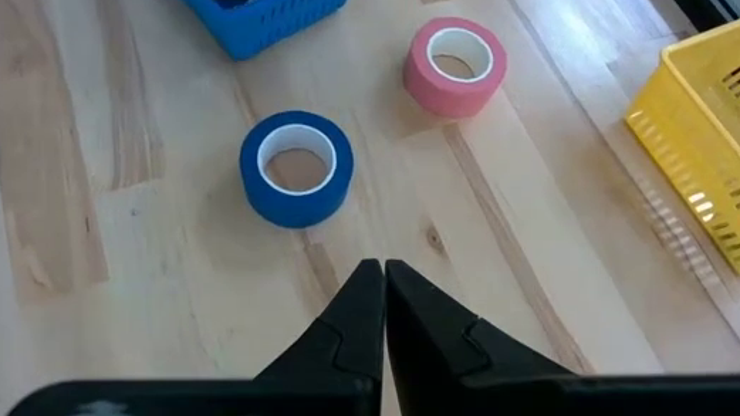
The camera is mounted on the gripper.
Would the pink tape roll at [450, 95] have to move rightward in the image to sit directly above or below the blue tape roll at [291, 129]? no
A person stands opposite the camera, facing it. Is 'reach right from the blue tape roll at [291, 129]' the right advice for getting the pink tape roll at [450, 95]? no
